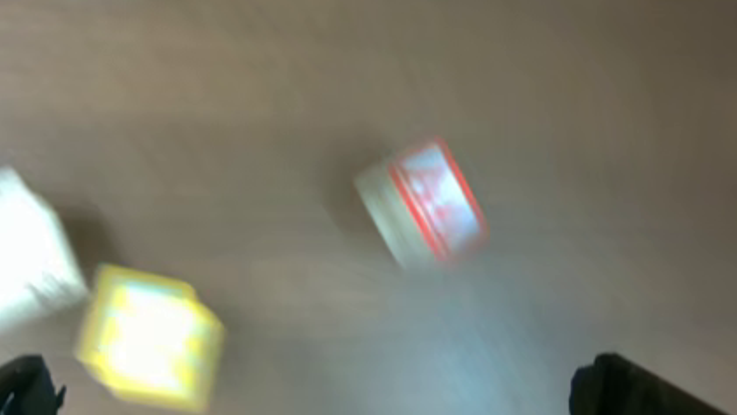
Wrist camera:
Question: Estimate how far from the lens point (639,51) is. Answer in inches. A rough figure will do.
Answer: Maybe 14 in.

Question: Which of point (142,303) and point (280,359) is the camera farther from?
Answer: Looks like point (280,359).

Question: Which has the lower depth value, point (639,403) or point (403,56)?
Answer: Point (639,403) is closer to the camera.

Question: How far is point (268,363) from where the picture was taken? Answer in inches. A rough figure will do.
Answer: 9 in or so.

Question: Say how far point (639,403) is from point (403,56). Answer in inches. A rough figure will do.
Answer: Just about 8 in.

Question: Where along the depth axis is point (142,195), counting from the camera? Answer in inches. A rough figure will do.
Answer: 8 in from the camera.

